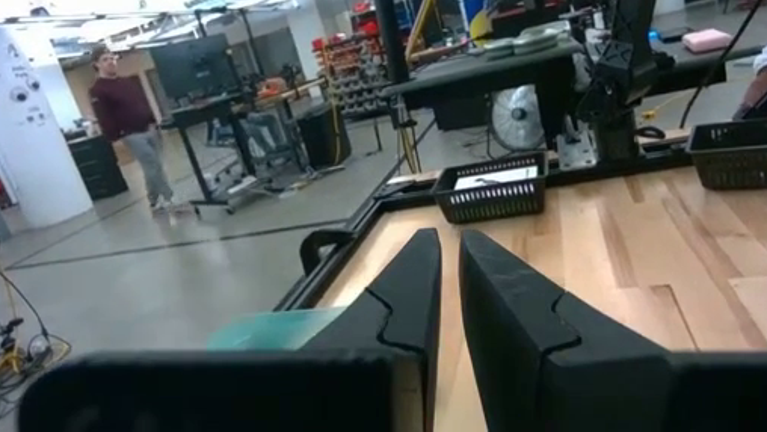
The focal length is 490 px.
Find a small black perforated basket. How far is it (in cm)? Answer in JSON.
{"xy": [502, 200], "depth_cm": 62.7}
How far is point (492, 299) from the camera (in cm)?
7.6
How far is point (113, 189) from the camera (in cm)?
521.7
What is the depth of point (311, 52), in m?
5.089
